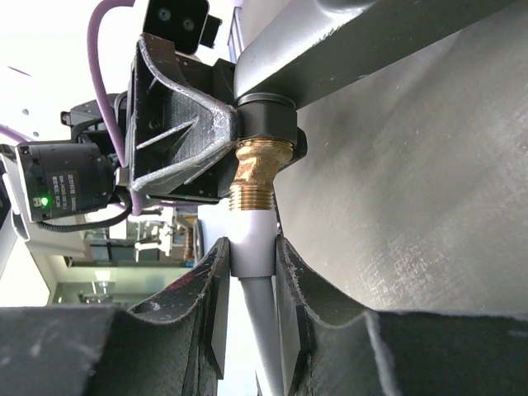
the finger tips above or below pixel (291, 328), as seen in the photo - above
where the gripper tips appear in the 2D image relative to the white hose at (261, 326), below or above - above
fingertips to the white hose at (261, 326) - 3.6 centimeters
